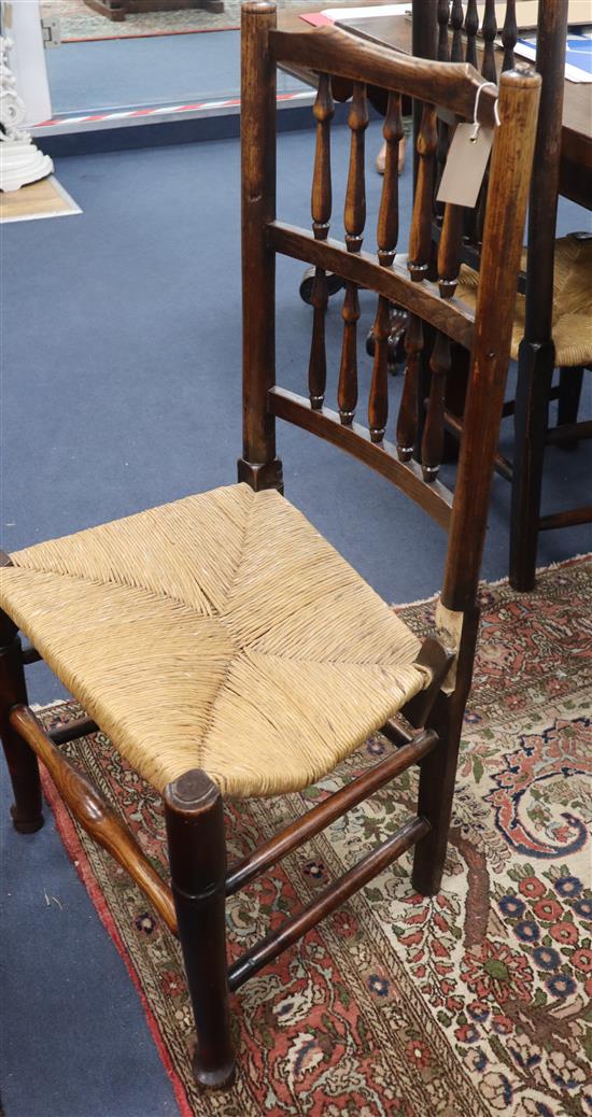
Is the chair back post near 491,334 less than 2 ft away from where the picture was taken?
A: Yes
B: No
B
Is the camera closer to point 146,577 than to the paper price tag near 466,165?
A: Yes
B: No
B
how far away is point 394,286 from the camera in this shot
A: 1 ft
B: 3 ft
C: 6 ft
C
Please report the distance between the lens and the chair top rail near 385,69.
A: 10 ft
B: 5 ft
B
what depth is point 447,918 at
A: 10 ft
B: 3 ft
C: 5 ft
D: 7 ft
D
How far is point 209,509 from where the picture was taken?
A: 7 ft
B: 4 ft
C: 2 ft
A
